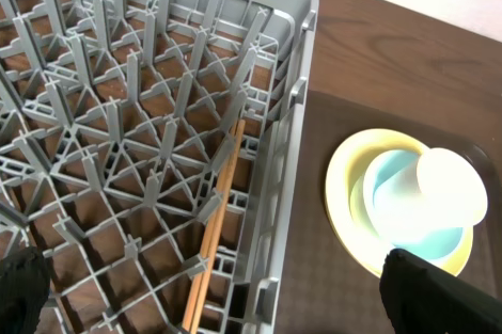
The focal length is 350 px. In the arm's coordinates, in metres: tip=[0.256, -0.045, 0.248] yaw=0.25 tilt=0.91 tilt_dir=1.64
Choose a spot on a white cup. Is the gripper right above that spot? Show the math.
White cup: at (449, 185)
Spot straight below the gripper: (148, 295)
Gap right in the image ≈ 0.266 m
Gap up in the image ≈ 0.095 m
Image right, in the arm's axes = (cos(yaw), sin(yaw)) = (cos(0.25), sin(0.25)) = (0.969, 0.247)
Image up, in the arm's axes = (-sin(yaw), cos(yaw)) = (-0.247, 0.969)
Move = gap right * image right + gap up * image up = 0.266 * (0.969, 0.247) + 0.095 * (-0.247, 0.969) = (0.234, 0.158) m
New position = tip + move = (0.256, -0.045) + (0.234, 0.158) = (0.490, 0.113) m
Distance to move = sqrt(0.234^2 + 0.158^2) = 0.282 m
Lined up (within 0.02 m)? 0.282 >= 0.02, so no
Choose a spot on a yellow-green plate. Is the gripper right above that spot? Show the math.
Yellow-green plate: at (344, 205)
Spot straight below the gripper: (148, 295)
Gap right in the image ≈ 0.207 m
Gap up in the image ≈ 0.094 m
Image right, in the arm's axes = (cos(yaw), sin(yaw)) = (cos(0.25), sin(0.25)) = (0.969, 0.247)
Image up, in the arm's axes = (-sin(yaw), cos(yaw)) = (-0.247, 0.969)
Move = gap right * image right + gap up * image up = 0.207 * (0.969, 0.247) + 0.094 * (-0.247, 0.969) = (0.177, 0.142) m
New position = tip + move = (0.256, -0.045) + (0.177, 0.142) = (0.433, 0.097) m
Distance to move = sqrt(0.177^2 + 0.142^2) = 0.227 m
Lined up (within 0.02 m)? 0.227 >= 0.02, so no
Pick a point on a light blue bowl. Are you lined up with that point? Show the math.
Light blue bowl: at (439, 243)
Spot straight below the gripper: (148, 295)
Gap right in the image ≈ 0.285 m
Gap up in the image ≈ 0.049 m
Image right, in the arm's axes = (cos(yaw), sin(yaw)) = (cos(0.25), sin(0.25)) = (0.969, 0.247)
Image up, in the arm's axes = (-sin(yaw), cos(yaw)) = (-0.247, 0.969)
Move = gap right * image right + gap up * image up = 0.285 * (0.969, 0.247) + 0.049 * (-0.247, 0.969) = (0.264, 0.118) m
New position = tip + move = (0.256, -0.045) + (0.264, 0.118) = (0.520, 0.073) m
Distance to move = sqrt(0.264^2 + 0.118^2) = 0.289 m
Lined up (within 0.02 m)? 0.289 >= 0.02, so no
